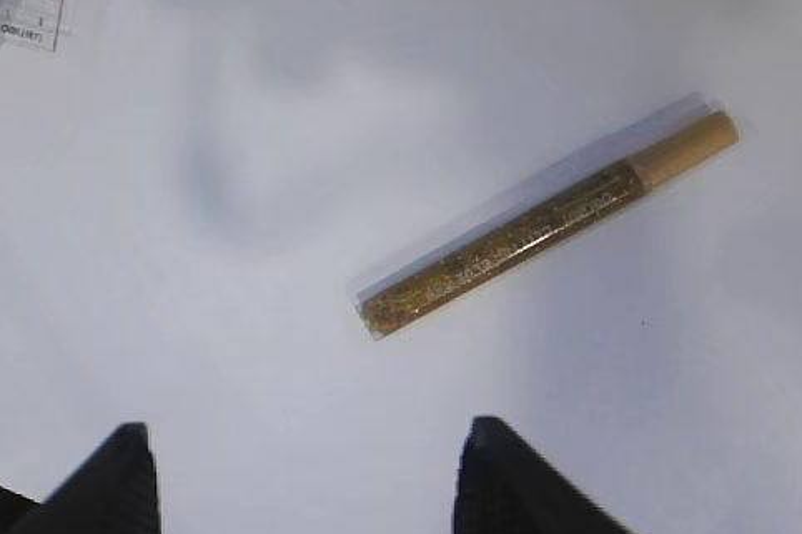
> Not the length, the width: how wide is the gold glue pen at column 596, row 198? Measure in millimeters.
13
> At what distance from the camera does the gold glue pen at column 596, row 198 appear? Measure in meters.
0.258
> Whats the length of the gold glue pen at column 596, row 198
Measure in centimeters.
12.9
